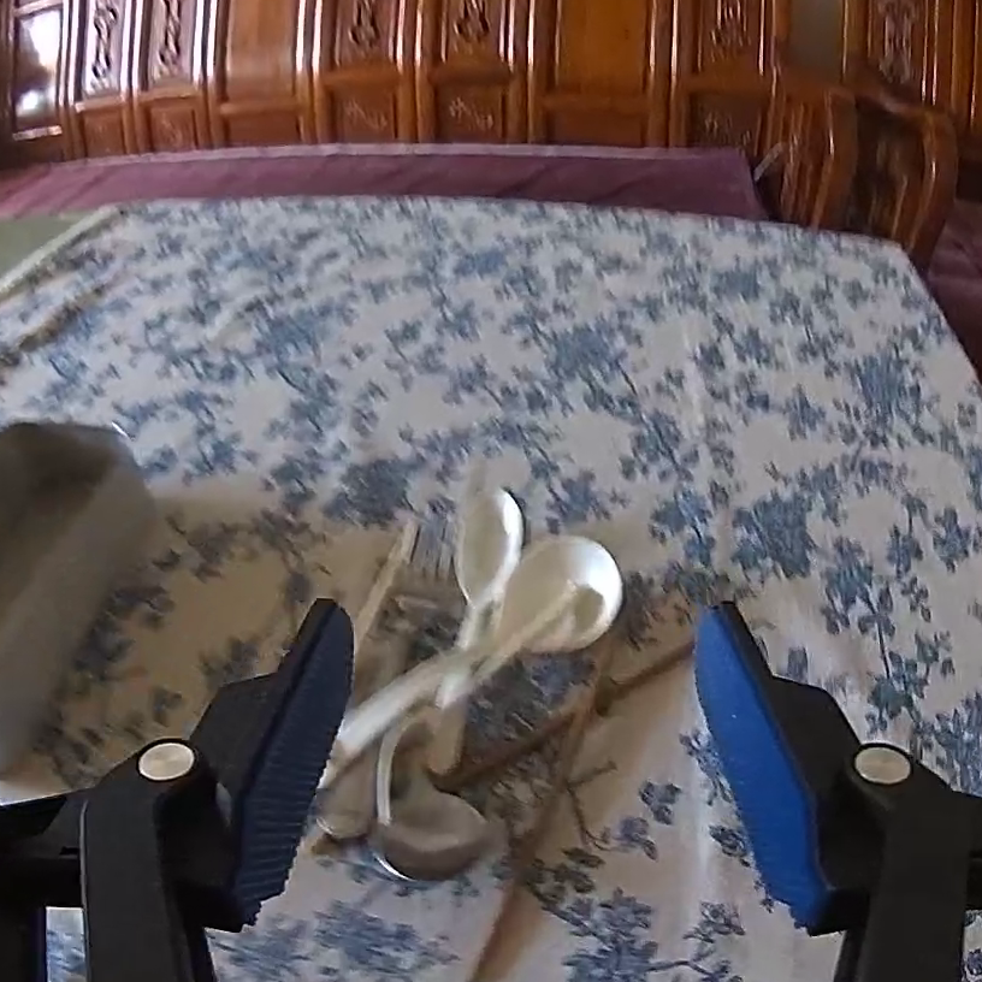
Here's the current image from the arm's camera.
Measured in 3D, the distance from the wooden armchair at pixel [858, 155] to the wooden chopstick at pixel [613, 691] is 82.0 centimeters.
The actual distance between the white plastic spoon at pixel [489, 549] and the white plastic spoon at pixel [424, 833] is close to 16.1 centimeters.
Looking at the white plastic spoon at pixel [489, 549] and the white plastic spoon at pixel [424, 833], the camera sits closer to the white plastic spoon at pixel [424, 833].
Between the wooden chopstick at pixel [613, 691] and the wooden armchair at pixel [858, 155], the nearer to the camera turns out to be the wooden chopstick.
